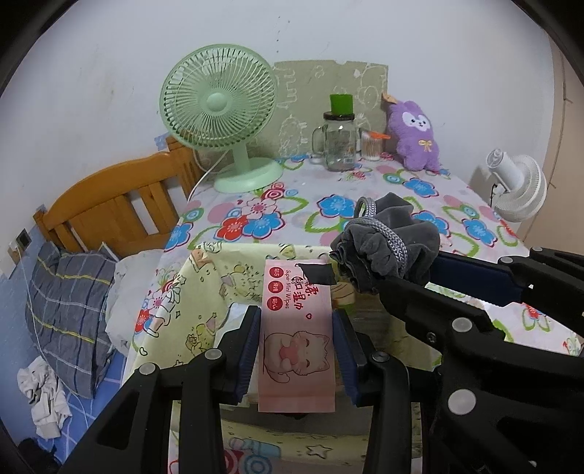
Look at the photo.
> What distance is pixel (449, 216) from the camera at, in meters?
about 0.359 meters
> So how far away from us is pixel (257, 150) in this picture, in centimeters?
about 59.3 centimeters
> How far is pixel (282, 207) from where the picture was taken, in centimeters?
about 41.8 centimeters
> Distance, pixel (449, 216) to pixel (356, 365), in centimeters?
about 41.7 centimeters
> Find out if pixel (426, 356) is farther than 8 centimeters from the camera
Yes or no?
yes
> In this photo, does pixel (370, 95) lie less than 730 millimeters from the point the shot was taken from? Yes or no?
yes
